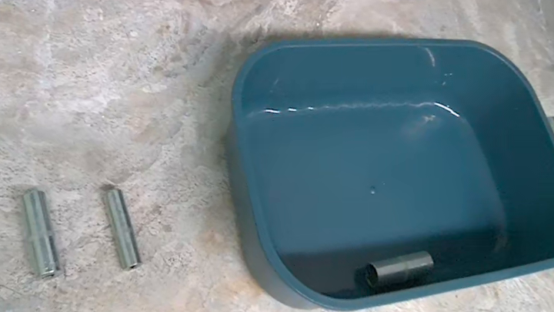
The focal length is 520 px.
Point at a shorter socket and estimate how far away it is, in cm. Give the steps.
Position in the image: (127, 251)
Endpoints: (111, 186), (131, 268)
Size in pixels = sqrt((131 - 111)^2 + (268 - 186)^2) = 84 px
Real size ≈ 4.8 cm
Distance = focal length * real size / size in pixels = 520 * 4.8 / 84 = 29.7 cm
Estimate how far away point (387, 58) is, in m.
0.371
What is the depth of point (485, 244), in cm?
39.8
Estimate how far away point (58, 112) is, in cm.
33.6
